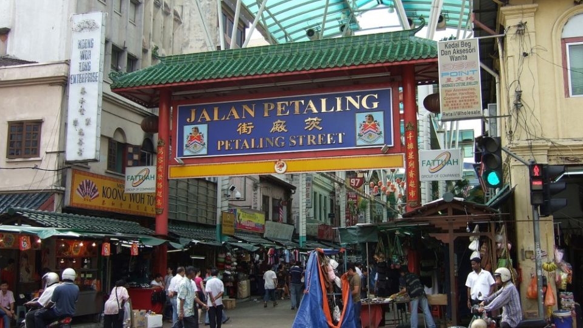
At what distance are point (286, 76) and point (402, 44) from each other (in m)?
3.70

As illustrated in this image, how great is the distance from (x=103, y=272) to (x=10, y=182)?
4520mm

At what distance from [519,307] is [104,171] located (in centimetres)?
1660

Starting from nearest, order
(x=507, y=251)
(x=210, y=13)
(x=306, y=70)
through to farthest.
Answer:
(x=507, y=251)
(x=306, y=70)
(x=210, y=13)

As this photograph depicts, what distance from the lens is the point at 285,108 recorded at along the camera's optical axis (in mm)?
20109

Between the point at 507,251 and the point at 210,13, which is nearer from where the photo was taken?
the point at 507,251

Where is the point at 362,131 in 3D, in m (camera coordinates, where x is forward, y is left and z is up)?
(19.20, -2.17, 0.99)

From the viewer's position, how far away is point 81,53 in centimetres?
2084

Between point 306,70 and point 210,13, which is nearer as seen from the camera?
point 306,70

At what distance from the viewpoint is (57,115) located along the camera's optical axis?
21.5 m

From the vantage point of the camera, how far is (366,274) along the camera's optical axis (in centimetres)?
2214

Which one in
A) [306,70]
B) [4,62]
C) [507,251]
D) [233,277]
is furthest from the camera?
[233,277]

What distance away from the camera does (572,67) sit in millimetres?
14796

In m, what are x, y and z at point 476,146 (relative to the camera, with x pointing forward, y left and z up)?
(15.55, -4.59, 0.42)

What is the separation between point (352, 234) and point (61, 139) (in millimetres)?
10608

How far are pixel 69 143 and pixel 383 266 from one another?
1093 cm

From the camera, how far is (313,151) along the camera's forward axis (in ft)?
64.2

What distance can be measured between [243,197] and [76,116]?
1673 cm

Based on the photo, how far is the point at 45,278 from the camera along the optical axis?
1481 cm

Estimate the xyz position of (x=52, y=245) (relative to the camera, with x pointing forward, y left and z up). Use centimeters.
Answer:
(1845, 704, -240)

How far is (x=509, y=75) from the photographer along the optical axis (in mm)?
15022

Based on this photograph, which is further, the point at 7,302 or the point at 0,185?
the point at 0,185

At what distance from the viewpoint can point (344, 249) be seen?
2578cm
